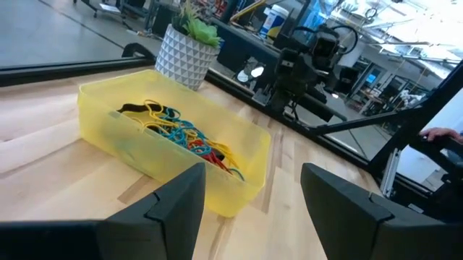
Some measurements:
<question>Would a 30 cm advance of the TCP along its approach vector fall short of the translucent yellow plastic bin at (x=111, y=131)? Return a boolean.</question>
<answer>False</answer>
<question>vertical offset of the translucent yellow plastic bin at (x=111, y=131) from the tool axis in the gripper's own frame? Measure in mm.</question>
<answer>Down by 27 mm.</answer>
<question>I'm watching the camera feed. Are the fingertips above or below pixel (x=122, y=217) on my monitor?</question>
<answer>Above.</answer>
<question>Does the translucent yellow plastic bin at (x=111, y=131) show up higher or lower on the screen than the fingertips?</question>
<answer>Higher.</answer>
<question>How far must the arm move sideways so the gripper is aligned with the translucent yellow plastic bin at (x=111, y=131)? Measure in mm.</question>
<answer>Left by 139 mm.</answer>
